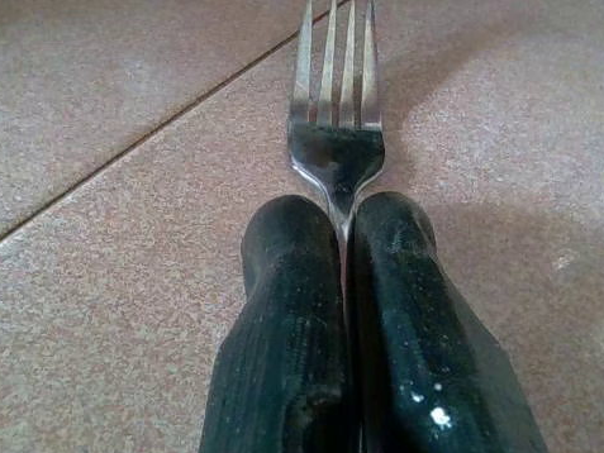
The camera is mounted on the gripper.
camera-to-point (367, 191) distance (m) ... 0.130
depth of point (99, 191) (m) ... 0.122
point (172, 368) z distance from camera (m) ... 0.101
